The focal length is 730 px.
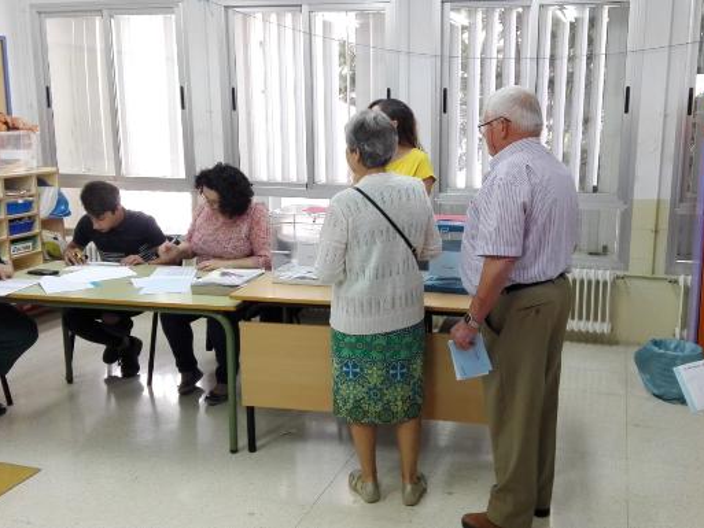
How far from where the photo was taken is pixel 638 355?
3.73 m

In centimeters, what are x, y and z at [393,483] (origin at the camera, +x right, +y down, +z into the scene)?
(16, 83, 279)

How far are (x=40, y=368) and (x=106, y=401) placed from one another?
2.30ft

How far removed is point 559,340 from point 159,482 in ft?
5.31

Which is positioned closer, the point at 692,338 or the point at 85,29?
the point at 692,338

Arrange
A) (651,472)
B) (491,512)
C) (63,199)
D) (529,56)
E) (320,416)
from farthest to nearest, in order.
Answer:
(63,199)
(529,56)
(320,416)
(651,472)
(491,512)

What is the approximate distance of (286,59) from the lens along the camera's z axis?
4816 millimetres

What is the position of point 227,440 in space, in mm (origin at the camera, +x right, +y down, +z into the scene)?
(-536, 762, 3180)

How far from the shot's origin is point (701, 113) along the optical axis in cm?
409

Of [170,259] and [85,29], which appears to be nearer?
[170,259]

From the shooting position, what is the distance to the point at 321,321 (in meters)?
3.22

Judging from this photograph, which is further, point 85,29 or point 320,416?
point 85,29

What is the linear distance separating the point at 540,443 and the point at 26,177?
3900 mm

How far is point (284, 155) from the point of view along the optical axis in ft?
16.3

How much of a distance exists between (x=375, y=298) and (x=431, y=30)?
2.56 meters

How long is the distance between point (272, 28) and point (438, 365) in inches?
116

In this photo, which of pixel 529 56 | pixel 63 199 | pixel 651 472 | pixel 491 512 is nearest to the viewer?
pixel 491 512

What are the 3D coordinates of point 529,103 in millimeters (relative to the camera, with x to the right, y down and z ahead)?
(524, -475, 2152)

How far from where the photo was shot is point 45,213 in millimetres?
5008

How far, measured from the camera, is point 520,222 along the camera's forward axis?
205 cm

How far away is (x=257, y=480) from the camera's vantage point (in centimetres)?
284

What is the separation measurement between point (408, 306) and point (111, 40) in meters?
3.66

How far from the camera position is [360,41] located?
4677 millimetres
